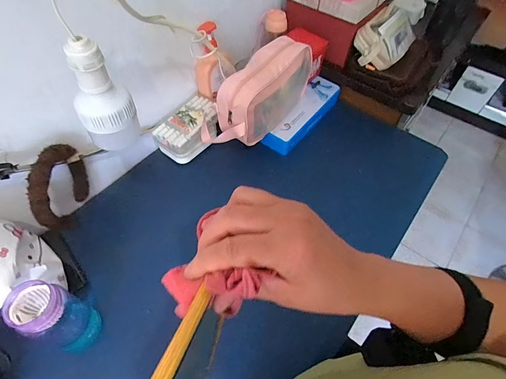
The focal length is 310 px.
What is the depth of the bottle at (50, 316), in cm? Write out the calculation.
Opposite edges: (5, 299), (100, 332)
Real span ~ 15.5 cm
Span in the image = sqrt((100 - 5)**2 + (332 - 299)**2) = 101 px
Distance = focal length * real span / span in the image = 310 * 15.5 / 101 = 47.6 cm
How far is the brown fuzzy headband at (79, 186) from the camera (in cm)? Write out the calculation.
Opposite edges: (57, 143), (57, 229)
Real span ~ 16.1 cm
Span in the image = 229 - 143 = 86 px
Distance = focal length * real span / span in the image = 310 * 16.1 / 86 = 58.0 cm
